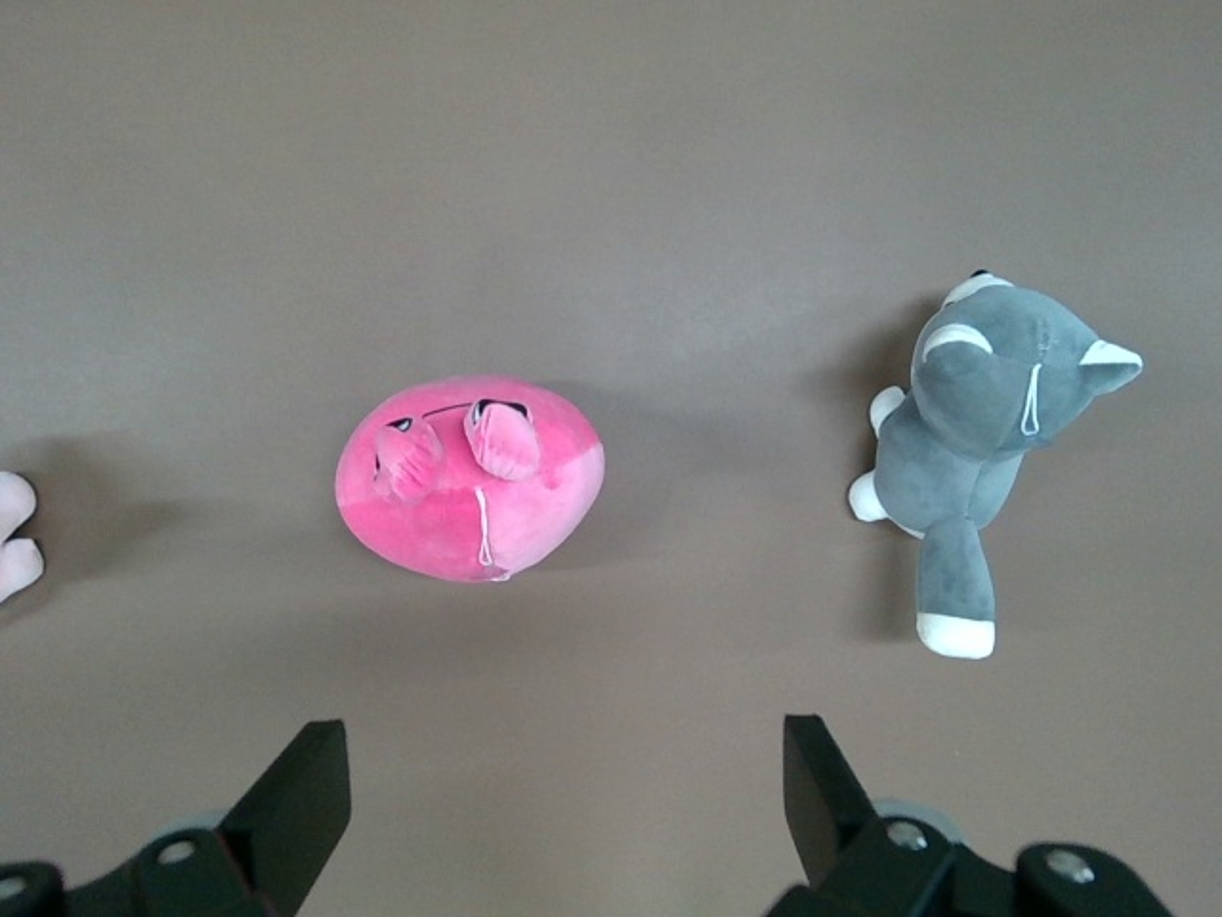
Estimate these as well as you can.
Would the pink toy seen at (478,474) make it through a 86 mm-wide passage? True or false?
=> False.
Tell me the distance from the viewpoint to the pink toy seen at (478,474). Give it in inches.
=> 17.8
